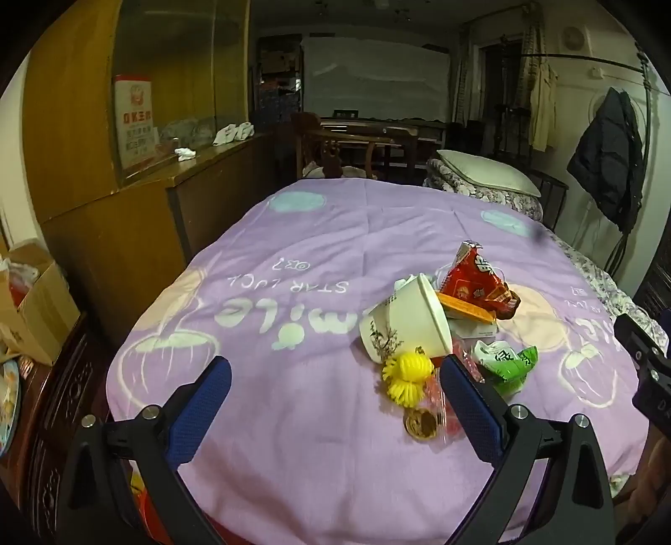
Estimate the distance from the camera to the surface at [289, 75]. No need to be exact.
Answer:
approximately 2500mm
Answer this for the image: the surface at [251, 269] closer to the camera than the surface at [202, 419]? (yes/no)
Answer:
no
Is the surface at [289, 110] nearer to the point the photo was taken from than the surface at [400, 473]? (yes/no)
Answer:
no
Which is closest to the camera between the surface at [479, 392] and the surface at [457, 123]?
Answer:
the surface at [479, 392]
